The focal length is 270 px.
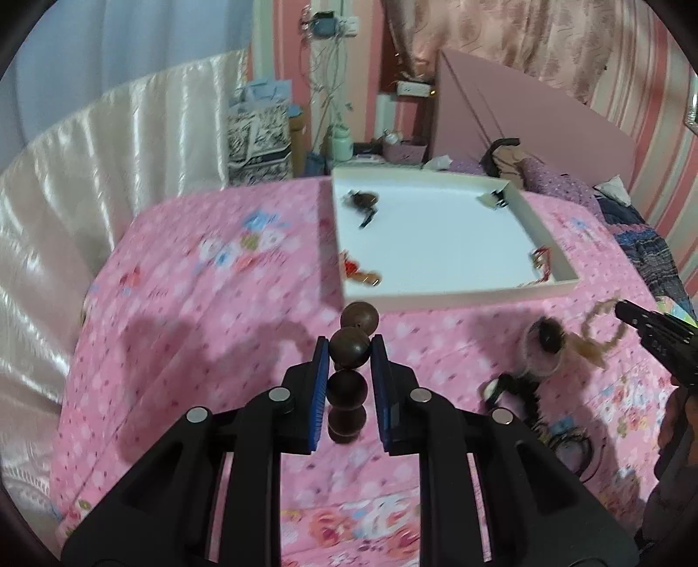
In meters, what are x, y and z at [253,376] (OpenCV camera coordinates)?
(-0.086, 0.088, 0.221)

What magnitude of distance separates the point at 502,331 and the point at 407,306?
11.7 cm

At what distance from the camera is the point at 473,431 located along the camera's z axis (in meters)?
0.061

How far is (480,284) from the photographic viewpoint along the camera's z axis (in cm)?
30.2

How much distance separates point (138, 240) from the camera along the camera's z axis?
31.9 cm

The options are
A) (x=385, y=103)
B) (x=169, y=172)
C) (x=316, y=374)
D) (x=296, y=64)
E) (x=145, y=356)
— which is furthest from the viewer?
(x=385, y=103)

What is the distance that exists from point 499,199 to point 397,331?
33.0 centimetres

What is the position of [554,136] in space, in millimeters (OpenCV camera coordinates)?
(1143, -793, 1010)

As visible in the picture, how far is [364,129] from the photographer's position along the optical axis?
1112 millimetres

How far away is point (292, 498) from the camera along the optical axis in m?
0.156

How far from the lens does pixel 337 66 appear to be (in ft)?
2.849

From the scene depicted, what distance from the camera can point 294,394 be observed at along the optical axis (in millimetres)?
77

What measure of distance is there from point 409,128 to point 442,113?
21.5 centimetres

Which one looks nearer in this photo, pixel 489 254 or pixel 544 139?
pixel 489 254

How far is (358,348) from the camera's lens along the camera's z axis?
0.111 m

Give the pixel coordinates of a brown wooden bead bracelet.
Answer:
[349,371]

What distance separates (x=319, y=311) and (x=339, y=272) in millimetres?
56

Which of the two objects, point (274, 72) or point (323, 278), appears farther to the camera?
point (274, 72)
